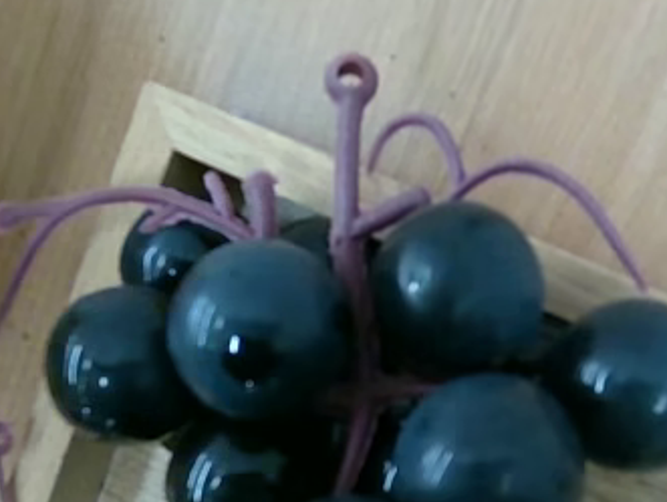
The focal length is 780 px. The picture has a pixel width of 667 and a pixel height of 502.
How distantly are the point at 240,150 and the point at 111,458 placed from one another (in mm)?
61

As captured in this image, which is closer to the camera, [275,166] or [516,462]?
[516,462]

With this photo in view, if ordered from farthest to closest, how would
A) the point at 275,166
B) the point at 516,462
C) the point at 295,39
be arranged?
the point at 295,39 > the point at 275,166 > the point at 516,462

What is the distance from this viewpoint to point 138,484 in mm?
139

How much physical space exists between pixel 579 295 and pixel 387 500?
0.041 metres

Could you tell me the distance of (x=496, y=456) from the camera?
7.7cm

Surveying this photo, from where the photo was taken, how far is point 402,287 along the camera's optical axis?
0.086 m

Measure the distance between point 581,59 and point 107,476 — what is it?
10.7 cm

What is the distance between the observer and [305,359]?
0.279 feet

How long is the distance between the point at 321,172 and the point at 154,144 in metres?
0.027

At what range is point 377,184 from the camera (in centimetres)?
11.1

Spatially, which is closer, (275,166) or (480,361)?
(480,361)

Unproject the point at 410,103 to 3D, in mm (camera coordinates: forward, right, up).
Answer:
(133, 13, 24)

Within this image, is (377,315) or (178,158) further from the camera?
(178,158)

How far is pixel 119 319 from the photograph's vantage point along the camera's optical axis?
93 millimetres

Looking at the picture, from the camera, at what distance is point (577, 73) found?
4.88 inches

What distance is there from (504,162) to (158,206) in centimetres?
5.5

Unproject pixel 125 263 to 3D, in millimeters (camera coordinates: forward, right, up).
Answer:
(110, -28, -2)

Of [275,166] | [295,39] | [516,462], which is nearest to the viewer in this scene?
[516,462]

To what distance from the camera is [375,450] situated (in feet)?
0.304

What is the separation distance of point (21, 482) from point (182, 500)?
47 millimetres

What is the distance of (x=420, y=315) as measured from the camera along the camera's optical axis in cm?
8.5

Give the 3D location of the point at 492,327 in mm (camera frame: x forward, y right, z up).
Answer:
(84, 17, -8)
